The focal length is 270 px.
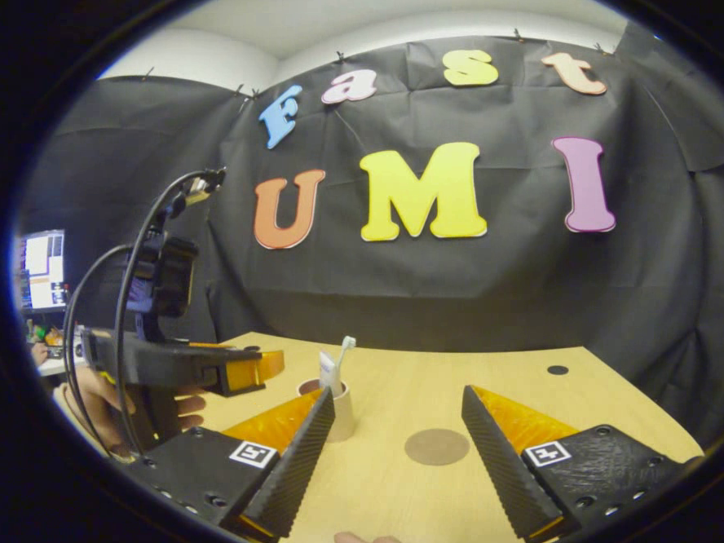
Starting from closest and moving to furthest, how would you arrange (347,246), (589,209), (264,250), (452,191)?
(589,209) → (452,191) → (347,246) → (264,250)

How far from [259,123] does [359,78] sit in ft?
1.75

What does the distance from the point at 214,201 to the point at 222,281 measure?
1.411 feet

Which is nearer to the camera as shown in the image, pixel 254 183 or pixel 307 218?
pixel 307 218

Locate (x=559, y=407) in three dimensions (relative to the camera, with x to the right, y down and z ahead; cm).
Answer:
(32.8, 27.1, 29.5)

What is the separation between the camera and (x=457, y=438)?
0.29 m

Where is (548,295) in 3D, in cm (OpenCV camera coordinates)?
(45.7, 6.8, 52.8)

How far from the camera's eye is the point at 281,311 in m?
0.85

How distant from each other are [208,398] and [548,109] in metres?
1.22

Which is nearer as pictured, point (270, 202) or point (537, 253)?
point (537, 253)

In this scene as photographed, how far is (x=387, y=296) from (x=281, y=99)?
118.4cm

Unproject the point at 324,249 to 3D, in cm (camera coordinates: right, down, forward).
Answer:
(-11.6, -7.5, 80.3)

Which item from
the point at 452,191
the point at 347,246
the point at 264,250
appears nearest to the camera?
the point at 452,191

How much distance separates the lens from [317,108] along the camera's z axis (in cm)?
88.3

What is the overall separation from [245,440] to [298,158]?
101.6 centimetres

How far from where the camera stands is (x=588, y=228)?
0.45 metres

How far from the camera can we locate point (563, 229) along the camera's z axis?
1.600ft

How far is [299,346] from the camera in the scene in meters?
0.76

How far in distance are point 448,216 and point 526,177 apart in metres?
0.25

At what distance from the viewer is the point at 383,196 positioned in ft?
2.42

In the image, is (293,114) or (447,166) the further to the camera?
(293,114)

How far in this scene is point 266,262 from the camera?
0.90 metres

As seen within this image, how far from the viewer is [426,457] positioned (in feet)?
0.85
